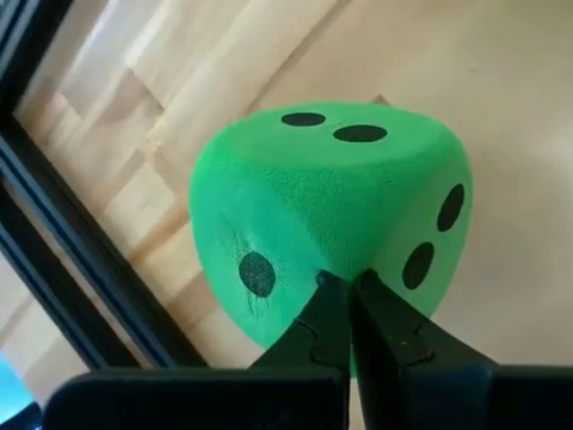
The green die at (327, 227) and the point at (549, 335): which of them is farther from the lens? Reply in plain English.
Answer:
The point at (549, 335) is farther.
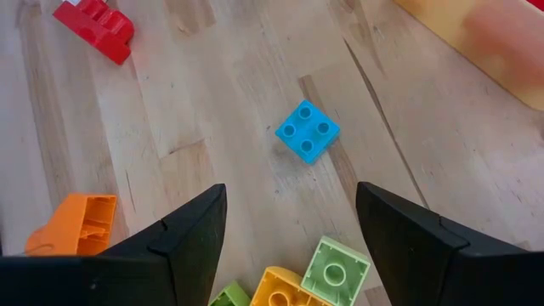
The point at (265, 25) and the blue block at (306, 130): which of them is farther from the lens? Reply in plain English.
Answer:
The point at (265, 25) is farther.
